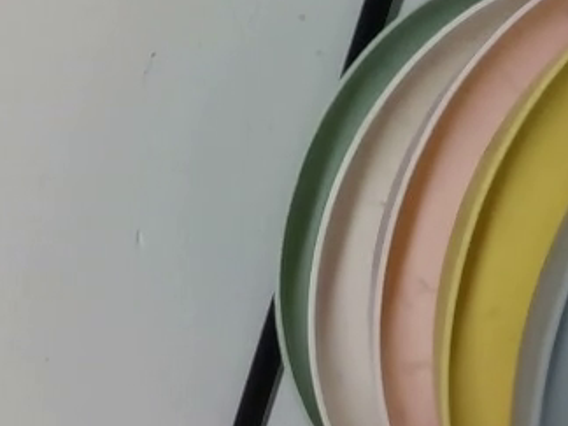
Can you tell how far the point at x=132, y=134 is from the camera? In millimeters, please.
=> Depth: 413 mm.
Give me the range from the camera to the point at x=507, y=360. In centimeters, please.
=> Its depth is about 24.2 cm.
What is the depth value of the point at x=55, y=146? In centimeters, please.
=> Estimated at 39.9 cm.
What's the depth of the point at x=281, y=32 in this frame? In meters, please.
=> The depth is 0.437 m.
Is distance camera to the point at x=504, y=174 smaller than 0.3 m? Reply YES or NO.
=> YES
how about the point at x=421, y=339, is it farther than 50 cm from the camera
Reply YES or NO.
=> NO
